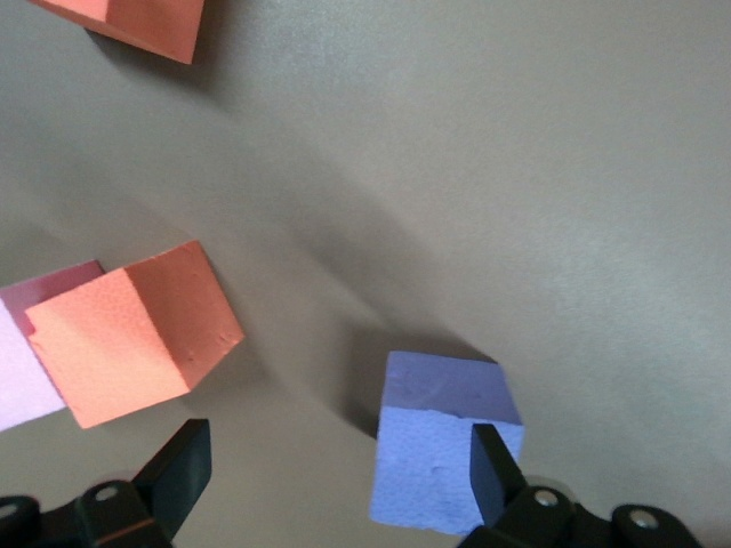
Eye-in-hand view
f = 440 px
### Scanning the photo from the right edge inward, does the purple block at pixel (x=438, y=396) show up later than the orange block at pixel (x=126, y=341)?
no

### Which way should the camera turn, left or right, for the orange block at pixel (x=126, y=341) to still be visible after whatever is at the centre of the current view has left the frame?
left

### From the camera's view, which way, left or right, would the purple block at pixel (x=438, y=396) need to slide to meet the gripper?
left

